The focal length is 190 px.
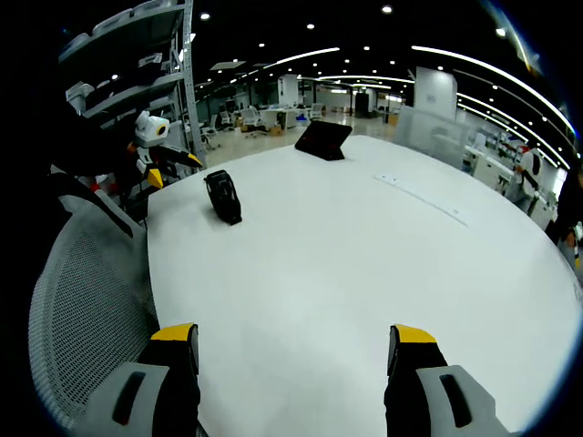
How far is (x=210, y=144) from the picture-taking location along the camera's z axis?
12.174ft

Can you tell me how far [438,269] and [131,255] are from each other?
53.0 centimetres

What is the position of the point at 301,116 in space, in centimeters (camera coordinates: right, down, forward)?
(20.7, -299.9, 439.7)

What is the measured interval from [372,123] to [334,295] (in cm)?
563.1

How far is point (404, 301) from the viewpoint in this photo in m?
0.203

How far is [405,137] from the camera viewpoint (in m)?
0.923

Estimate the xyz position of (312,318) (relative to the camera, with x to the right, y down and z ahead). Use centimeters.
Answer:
(2.2, 9.6, 20.0)

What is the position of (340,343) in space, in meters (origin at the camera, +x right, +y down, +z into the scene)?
(0.049, 0.117, 0.173)

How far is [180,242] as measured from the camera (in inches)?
12.25

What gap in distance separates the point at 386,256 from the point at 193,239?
0.324 meters

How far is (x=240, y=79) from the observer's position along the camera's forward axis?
4.732m

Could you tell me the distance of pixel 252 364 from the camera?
159mm

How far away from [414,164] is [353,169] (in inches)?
11.82

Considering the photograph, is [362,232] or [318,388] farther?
[362,232]

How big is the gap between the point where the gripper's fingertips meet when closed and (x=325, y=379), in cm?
8.7

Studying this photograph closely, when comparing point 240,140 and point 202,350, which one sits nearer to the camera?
point 202,350

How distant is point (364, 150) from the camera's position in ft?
2.263

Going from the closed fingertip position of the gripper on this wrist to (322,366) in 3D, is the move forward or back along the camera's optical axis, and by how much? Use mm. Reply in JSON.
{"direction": "forward", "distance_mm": 30}

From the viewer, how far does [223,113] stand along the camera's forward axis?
15.461 ft

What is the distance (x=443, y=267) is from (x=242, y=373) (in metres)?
0.313

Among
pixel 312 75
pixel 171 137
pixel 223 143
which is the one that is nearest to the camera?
pixel 171 137

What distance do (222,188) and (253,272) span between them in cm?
18.3

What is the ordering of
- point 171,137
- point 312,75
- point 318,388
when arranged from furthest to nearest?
point 312,75 > point 171,137 > point 318,388

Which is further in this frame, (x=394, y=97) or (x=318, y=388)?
(x=394, y=97)

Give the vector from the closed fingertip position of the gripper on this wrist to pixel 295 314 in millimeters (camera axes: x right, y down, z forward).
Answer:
(-1, 32, 79)

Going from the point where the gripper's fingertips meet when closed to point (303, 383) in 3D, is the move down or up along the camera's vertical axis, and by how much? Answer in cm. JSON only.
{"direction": "down", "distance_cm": 8.3}

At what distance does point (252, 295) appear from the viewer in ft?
0.742
